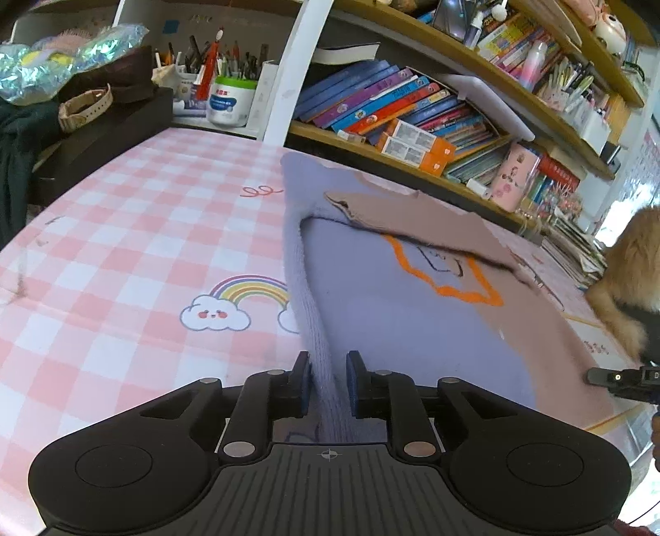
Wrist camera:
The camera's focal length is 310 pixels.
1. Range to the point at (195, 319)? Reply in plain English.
Around 169 mm.
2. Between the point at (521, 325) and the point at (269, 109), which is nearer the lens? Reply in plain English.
The point at (521, 325), it seems.
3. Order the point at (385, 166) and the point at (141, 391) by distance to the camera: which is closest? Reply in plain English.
The point at (141, 391) is nearer.
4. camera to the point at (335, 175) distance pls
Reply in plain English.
The depth is 412 mm.
